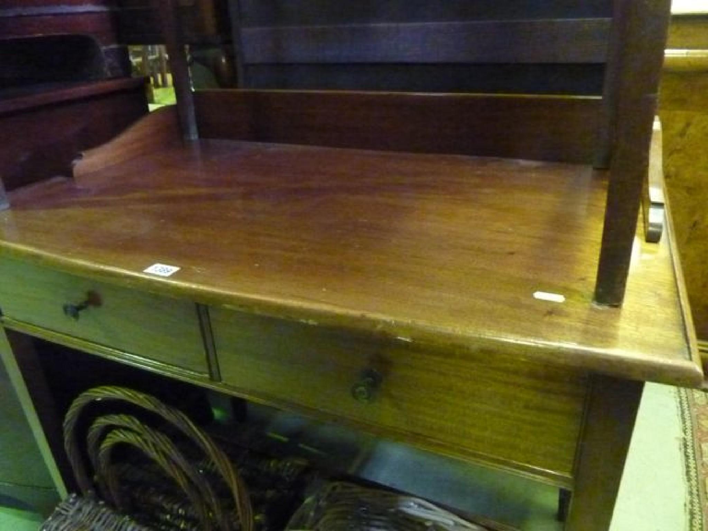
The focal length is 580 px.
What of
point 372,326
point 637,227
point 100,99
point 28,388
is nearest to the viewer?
point 372,326

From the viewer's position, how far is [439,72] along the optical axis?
1.02 m

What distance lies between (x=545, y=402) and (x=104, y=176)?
78cm

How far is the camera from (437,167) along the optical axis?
3.00 ft

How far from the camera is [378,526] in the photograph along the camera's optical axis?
2.78 ft

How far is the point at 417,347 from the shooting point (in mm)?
547

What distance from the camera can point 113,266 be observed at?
63 centimetres

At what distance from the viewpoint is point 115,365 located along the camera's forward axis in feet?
3.63

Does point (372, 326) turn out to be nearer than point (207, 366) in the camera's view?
Yes

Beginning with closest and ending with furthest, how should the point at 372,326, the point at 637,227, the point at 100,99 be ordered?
the point at 372,326 < the point at 637,227 < the point at 100,99

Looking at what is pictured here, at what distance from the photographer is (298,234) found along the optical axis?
682 millimetres

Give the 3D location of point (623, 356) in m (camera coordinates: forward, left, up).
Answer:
(0.43, -0.20, -0.07)

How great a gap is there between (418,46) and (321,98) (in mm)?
193

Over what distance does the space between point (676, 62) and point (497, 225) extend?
718 mm

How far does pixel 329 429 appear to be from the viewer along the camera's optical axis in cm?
140

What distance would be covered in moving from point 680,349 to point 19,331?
84cm

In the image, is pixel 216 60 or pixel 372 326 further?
pixel 216 60

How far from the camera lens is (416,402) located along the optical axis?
0.57 m

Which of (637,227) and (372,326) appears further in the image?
(637,227)

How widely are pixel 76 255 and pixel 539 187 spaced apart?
60 centimetres

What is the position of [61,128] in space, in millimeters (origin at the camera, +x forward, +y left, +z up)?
(1057, 536, 251)

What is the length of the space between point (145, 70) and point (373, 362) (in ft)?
3.82

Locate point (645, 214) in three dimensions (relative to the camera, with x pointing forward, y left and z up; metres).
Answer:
(0.63, -0.32, 0.06)
